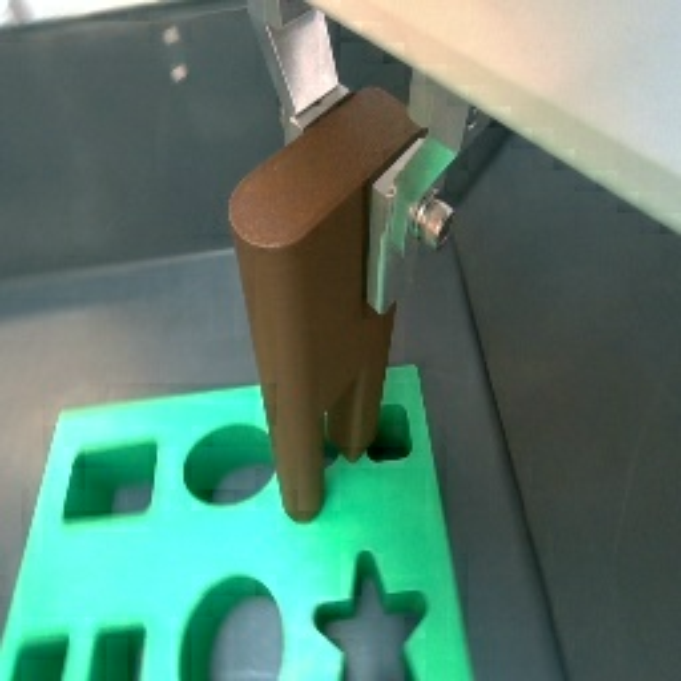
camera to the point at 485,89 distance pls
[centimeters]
It's roughly 7.5 cm from the lens.

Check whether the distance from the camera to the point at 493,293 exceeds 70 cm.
No

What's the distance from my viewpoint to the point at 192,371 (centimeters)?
Roughly 33.1 cm.

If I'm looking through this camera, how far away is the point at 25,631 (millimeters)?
Maybe 211 mm.

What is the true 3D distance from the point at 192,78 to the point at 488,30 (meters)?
~0.295 m

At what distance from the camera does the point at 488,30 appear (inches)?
Approximately 2.8 in.

